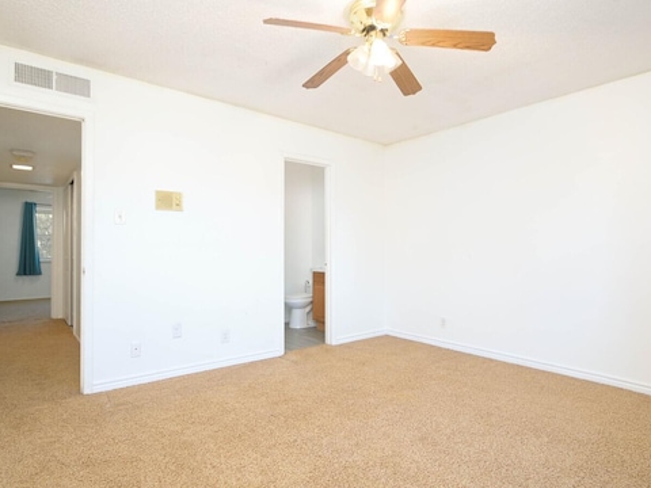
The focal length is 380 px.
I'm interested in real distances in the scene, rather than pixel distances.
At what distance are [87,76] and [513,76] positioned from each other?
3112 millimetres

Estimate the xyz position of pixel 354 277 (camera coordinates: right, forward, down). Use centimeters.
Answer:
(35, 443, 39)

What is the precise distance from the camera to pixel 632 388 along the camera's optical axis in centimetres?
272

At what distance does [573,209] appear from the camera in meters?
3.07

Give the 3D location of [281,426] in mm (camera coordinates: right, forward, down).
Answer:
(-253, 2271, 1079)

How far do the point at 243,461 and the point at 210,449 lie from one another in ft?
0.76

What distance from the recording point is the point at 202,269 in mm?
3354

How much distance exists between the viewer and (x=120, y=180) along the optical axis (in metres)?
2.97

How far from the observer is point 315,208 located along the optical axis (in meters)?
5.94

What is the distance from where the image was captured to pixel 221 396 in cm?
275

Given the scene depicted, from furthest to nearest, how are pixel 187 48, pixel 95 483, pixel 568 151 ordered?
pixel 568 151
pixel 187 48
pixel 95 483

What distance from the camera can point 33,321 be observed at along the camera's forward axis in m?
5.93

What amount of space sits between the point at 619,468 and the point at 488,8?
241cm

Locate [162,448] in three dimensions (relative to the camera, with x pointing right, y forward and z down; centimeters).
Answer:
(-86, 206, 108)

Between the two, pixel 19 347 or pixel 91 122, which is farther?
pixel 19 347

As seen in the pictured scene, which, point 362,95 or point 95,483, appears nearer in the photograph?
point 95,483

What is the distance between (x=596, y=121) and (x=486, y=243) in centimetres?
135

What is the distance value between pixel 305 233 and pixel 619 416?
14.3 feet

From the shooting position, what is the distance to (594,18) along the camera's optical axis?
2.05m

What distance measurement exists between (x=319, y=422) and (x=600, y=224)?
2593mm

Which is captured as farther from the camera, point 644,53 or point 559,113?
point 559,113

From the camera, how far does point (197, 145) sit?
3.33 metres

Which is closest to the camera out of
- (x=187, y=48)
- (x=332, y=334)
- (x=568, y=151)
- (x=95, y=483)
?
(x=95, y=483)
